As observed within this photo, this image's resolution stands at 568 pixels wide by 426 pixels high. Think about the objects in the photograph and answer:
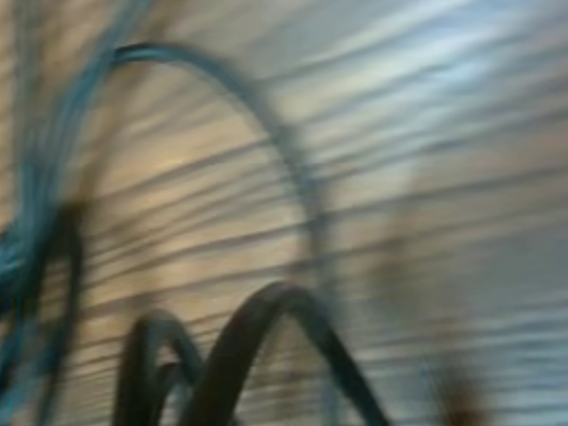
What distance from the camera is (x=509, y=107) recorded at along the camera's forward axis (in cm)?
15.6

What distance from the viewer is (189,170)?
0.183 meters

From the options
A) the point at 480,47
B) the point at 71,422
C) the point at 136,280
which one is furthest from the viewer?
the point at 71,422

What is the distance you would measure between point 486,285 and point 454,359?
0.020 m

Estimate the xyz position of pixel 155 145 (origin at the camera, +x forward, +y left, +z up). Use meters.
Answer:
(0.185, 0.035, 0.018)

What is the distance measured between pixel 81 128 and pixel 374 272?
0.294ft

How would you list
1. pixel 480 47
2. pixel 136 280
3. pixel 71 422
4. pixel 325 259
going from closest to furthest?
1. pixel 480 47
2. pixel 325 259
3. pixel 136 280
4. pixel 71 422

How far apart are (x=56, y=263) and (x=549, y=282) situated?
134 mm

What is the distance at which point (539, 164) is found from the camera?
0.156 meters

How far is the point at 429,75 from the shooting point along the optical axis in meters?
0.159

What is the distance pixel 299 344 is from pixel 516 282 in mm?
54

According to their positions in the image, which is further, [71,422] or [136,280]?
[71,422]

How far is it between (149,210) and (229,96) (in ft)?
0.131

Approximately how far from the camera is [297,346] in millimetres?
184

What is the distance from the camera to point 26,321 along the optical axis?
0.212 metres

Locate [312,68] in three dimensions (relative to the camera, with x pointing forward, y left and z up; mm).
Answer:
(167, -6, 33)

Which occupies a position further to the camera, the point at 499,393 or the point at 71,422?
the point at 71,422

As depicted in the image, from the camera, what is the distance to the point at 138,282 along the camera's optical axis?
0.197m

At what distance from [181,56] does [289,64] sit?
2.9 centimetres

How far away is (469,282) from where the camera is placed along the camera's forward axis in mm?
166

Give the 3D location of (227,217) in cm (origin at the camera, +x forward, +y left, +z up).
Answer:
(18.3, 1.5, -0.1)

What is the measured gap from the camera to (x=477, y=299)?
0.166 metres
